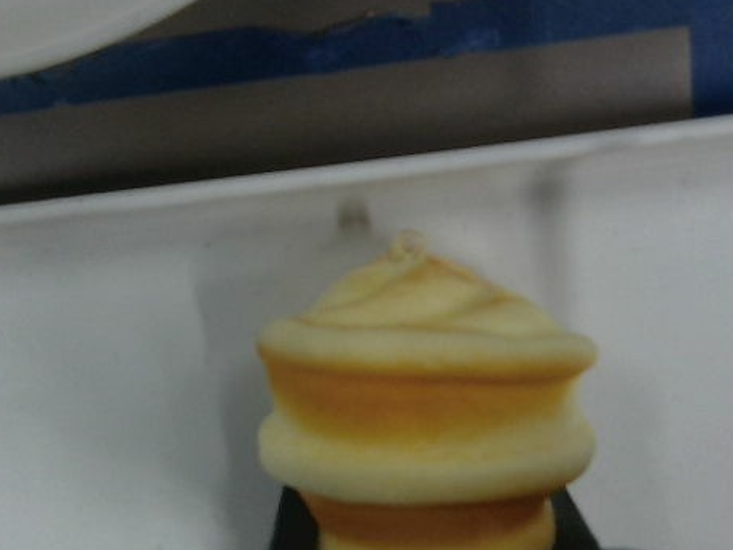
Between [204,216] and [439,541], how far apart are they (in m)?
0.073

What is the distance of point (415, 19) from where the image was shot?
0.438ft

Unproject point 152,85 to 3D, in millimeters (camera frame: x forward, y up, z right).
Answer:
(137, 35, -40)

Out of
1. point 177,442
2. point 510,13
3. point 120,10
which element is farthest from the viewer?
point 177,442

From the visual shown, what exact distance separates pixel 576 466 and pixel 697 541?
6.6cm

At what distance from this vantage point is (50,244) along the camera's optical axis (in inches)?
5.69

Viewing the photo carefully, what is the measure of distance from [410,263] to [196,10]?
0.060 meters

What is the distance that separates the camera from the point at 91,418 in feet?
0.509

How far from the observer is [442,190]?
0.462ft

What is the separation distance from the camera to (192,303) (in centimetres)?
14.8

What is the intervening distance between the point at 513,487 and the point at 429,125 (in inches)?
2.61

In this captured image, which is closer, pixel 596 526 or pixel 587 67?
pixel 587 67

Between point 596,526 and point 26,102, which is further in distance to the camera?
point 596,526

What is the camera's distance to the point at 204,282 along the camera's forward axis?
147 millimetres

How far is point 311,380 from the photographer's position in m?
0.115

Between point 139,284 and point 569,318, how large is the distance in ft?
0.281

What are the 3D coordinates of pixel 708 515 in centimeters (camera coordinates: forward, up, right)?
(16.0, -5.2, 7.3)

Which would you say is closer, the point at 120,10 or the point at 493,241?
the point at 120,10

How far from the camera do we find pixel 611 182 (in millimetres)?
140

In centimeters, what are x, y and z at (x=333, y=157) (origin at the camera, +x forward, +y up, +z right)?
(14.1, 2.3, -0.6)

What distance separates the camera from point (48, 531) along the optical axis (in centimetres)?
16.3

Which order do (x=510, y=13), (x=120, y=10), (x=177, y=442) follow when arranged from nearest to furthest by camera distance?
(x=120, y=10)
(x=510, y=13)
(x=177, y=442)

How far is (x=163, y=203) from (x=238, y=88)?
26 millimetres
